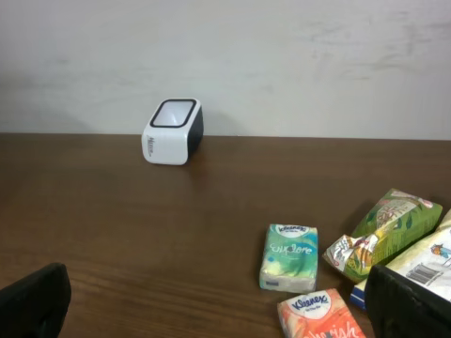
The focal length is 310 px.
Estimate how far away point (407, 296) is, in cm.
7.5
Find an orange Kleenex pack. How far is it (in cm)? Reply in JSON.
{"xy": [322, 317], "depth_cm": 23.5}
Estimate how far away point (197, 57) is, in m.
0.589
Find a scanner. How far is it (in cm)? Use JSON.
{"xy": [172, 131], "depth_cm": 53.3}
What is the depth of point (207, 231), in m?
0.383
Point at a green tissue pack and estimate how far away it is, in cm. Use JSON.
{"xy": [288, 257], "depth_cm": 29.7}
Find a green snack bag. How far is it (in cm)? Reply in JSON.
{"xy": [384, 233], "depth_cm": 27.7}
